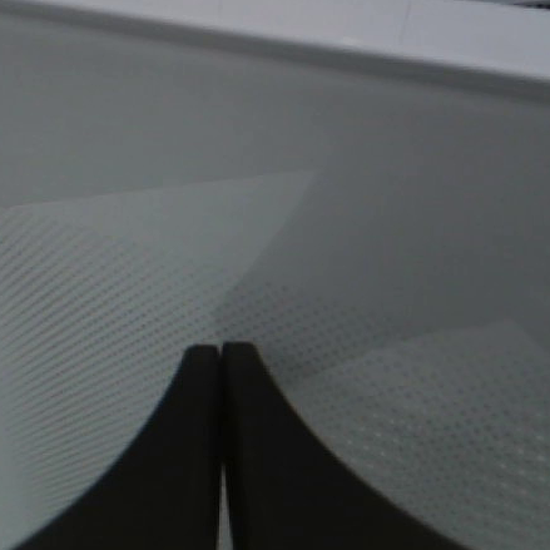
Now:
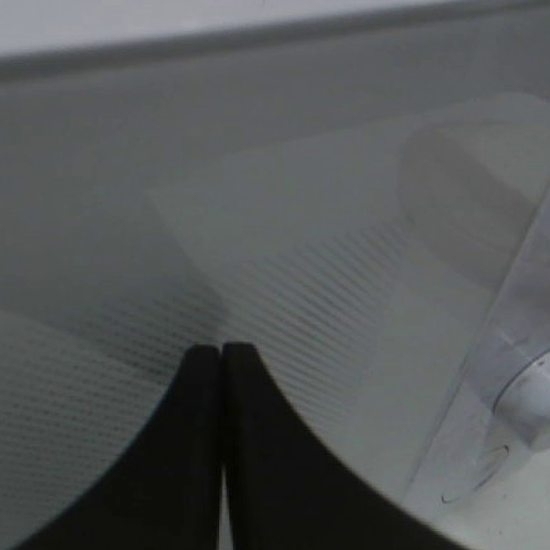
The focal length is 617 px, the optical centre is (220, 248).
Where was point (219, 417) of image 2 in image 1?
on the gripper
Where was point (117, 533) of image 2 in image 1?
on the gripper
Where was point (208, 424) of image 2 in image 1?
on the gripper
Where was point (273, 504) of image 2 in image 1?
on the gripper
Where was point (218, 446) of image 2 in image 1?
on the gripper
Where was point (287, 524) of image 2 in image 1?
on the gripper
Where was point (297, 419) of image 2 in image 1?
on the gripper
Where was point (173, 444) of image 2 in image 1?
on the gripper
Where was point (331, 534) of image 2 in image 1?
on the gripper
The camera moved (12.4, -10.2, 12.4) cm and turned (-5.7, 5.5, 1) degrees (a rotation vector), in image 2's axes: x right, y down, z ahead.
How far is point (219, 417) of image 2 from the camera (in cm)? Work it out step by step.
Match in image 1: it moves with the camera, so can't triangulate
Estimated depth: about 9.9 cm
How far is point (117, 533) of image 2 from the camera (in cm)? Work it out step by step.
Match in image 1: it moves with the camera, so can't triangulate
Estimated depth: about 6.4 cm
